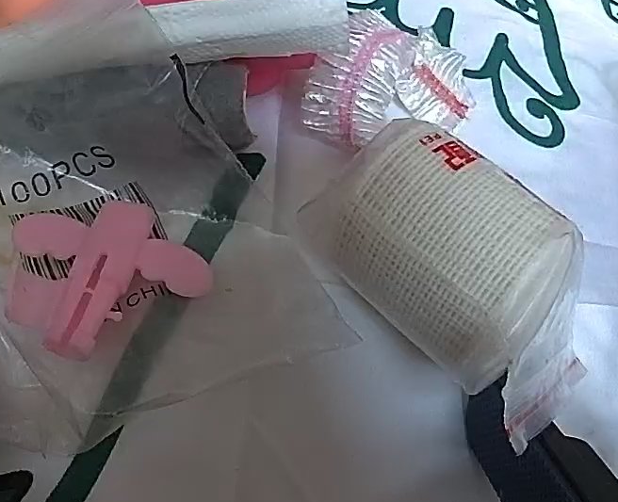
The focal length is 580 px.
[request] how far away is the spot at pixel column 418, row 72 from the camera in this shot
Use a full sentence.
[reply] From where the picture was taken, the spot at pixel column 418, row 72 is about 14.9 centimeters away.
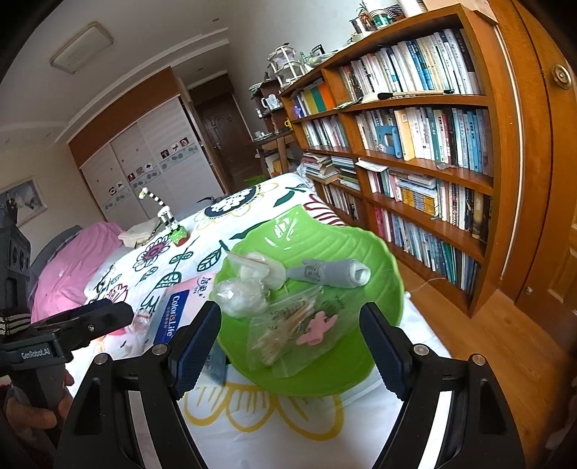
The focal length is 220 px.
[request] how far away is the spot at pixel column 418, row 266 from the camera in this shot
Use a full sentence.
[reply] From where the picture was taken, the spot at pixel column 418, row 266 is about 101.5 centimeters away.
